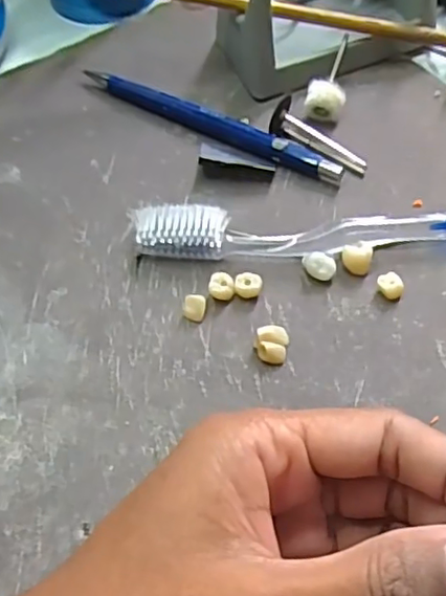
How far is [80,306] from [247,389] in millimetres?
76

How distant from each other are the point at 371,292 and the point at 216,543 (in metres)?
0.139

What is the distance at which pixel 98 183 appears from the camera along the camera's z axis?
0.287 meters

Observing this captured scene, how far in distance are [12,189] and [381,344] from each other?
176 mm

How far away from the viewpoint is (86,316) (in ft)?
0.804

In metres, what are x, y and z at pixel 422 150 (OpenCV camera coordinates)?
(0.090, -0.063, 0.281)

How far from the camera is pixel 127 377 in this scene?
0.227m

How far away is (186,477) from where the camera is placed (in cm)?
13.8

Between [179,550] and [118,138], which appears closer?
[179,550]

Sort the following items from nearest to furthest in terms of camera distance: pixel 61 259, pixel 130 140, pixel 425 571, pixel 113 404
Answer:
pixel 425 571 < pixel 113 404 < pixel 61 259 < pixel 130 140

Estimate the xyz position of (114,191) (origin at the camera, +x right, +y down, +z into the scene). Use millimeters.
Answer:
(-45, -43, 284)

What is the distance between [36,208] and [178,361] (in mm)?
101

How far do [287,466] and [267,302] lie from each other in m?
0.103

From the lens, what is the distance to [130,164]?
0.959ft

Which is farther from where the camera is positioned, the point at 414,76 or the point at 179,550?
the point at 414,76

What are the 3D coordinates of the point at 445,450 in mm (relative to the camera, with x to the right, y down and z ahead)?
(54, 37, 138)

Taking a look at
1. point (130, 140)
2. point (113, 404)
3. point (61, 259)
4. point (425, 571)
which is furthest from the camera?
point (130, 140)

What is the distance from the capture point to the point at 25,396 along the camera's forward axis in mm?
227

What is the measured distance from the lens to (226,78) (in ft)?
1.058

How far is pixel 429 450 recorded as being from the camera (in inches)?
5.49

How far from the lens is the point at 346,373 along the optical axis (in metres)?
0.218

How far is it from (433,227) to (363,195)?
0.037 meters
